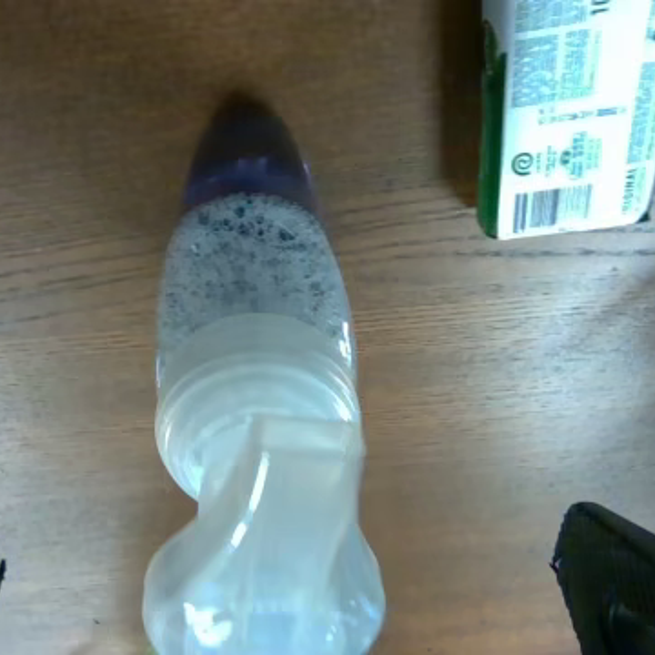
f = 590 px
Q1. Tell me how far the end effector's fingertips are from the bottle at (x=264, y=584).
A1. 0.3 inches

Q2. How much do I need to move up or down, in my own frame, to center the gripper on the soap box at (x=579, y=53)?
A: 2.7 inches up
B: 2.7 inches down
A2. A

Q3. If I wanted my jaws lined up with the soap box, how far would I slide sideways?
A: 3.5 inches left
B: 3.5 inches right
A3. B

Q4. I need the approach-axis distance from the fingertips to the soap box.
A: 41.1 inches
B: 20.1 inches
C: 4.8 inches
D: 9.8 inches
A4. C

